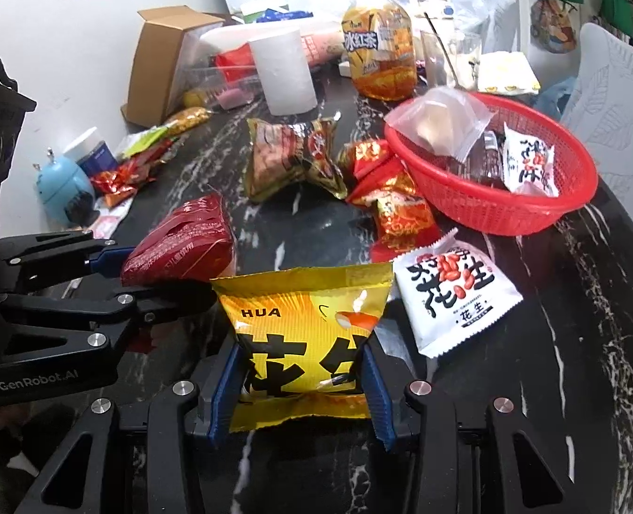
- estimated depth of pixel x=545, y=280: 6.0 inches
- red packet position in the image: x=181, y=242
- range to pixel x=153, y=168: 14.1 inches
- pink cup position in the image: not visible
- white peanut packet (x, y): x=453, y=292
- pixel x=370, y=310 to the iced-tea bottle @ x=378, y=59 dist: 14.3 inches
